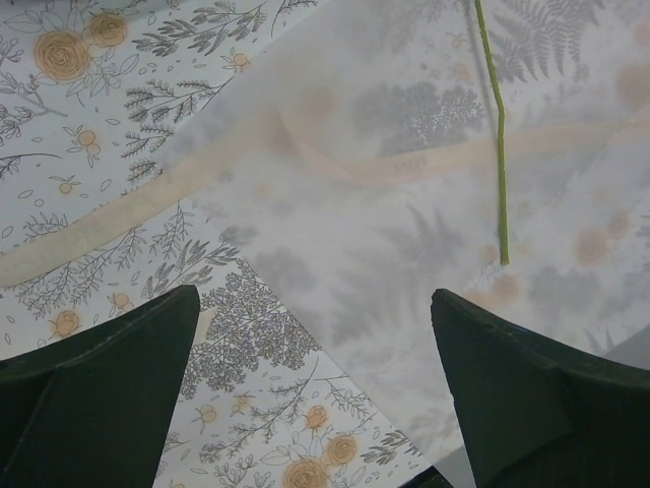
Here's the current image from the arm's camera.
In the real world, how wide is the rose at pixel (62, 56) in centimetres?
3.9 centimetres
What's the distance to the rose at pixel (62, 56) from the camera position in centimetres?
30.7 centimetres
